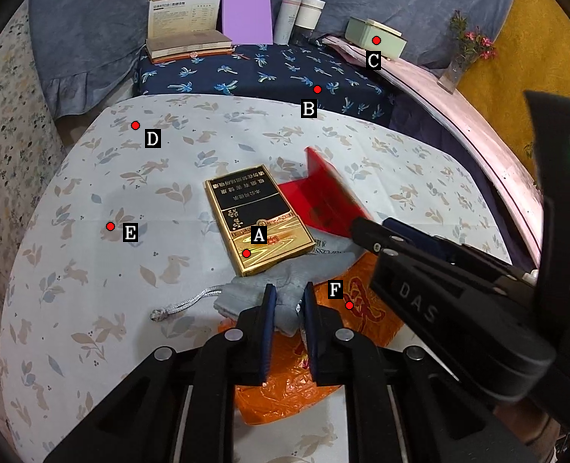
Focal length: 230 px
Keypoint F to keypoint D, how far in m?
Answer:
0.304
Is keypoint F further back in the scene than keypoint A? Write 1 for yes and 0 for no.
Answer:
0
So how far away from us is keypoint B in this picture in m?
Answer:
0.458
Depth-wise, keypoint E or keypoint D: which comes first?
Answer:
keypoint E
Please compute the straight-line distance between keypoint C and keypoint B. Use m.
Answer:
0.400
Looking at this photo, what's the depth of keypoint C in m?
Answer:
0.540
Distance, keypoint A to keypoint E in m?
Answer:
0.123
